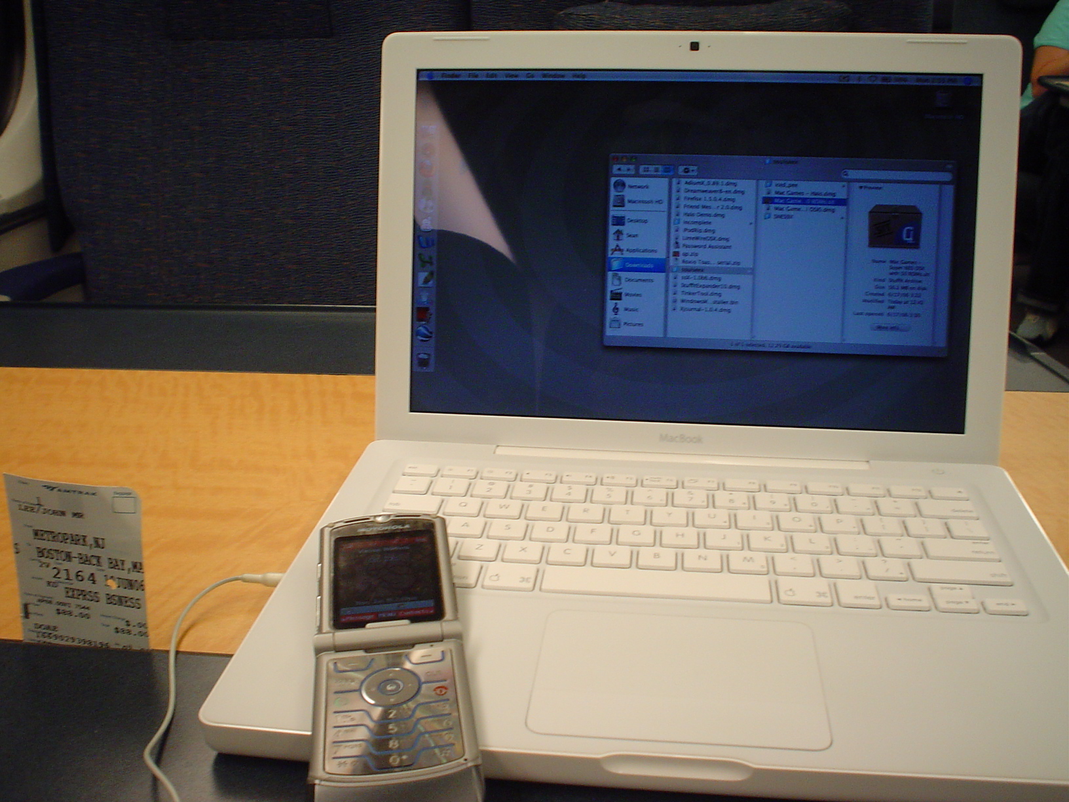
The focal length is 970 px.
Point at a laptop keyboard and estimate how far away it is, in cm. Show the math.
Pixel: (715, 539)
Edge pixels: (384, 507), (1004, 566)
Size in pixels = √((1004 - 384)² + (566 - 507)²) = 623 px
Real size ≈ 27.4 cm
Distance = focal length · real size / size in pixels = 970 · 27.4 / 623 = 42.7 cm
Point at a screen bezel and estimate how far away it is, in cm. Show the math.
Pixel: (708, 59)
Edge pixels: (382, 235), (1007, 235)
Size in pixels = 1007 - 382 = 625 px
Real size ≈ 31.1 cm
Distance = focal length · real size / size in pixels = 970 · 31.1 / 625 = 48.3 cm
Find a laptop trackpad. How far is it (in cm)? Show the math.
Pixel: (679, 680)
Edge pixels: (538, 671), (822, 691)
Size in pixels = √((822 - 538)² + (691 - 671)²) = 285 px
Real size ≈ 10.5 cm
Distance = focal length · real size / size in pixels = 970 · 10.5 / 285 = 35.7 cm
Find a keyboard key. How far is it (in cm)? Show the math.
Pixel: (657, 585)
Edge pixels: (542, 578), (771, 591)
Size in pixels = √((771 - 542)² + (591 - 578)²) = 229 px
Real size ≈ 9.5 cm
Distance = focal length · real size / size in pixels = 970 · 9.5 / 229 = 40.2 cm
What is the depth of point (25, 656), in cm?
39.8
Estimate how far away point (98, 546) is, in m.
0.395
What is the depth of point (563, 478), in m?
0.469
